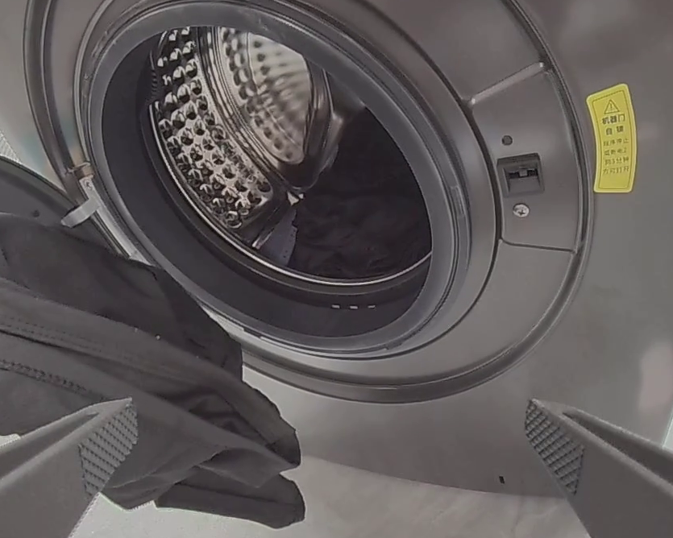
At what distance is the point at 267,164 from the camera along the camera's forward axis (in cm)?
62.6

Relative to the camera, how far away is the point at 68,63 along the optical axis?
0.844 feet

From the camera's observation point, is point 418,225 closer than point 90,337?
No

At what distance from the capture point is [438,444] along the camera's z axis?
1.448 feet

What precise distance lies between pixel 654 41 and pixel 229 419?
25.9 cm

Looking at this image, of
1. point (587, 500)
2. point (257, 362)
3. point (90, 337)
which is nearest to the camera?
point (587, 500)

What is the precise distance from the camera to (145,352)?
0.581ft

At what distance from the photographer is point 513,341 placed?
0.934 feet

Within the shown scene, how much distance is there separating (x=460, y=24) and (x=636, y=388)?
0.917 ft

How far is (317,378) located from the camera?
437 millimetres

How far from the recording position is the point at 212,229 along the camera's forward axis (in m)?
0.448

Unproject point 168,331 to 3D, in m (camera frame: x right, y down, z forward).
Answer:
(-0.096, 0.038, 0.235)

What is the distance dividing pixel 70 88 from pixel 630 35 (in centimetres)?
36.7

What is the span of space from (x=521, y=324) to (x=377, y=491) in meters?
0.411

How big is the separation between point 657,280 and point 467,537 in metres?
0.425

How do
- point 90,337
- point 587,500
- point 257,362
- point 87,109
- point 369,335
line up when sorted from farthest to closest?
1. point 257,362
2. point 369,335
3. point 87,109
4. point 90,337
5. point 587,500

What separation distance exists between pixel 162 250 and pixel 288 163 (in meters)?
0.291

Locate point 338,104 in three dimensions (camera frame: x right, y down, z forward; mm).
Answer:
(3, -211, 512)

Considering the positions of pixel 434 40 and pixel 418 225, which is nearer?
pixel 434 40

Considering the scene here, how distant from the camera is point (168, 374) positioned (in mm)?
186

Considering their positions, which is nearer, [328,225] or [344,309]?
[344,309]

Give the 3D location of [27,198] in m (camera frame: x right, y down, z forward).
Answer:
(-0.283, -0.055, 0.325)

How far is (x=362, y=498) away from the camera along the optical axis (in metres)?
0.568
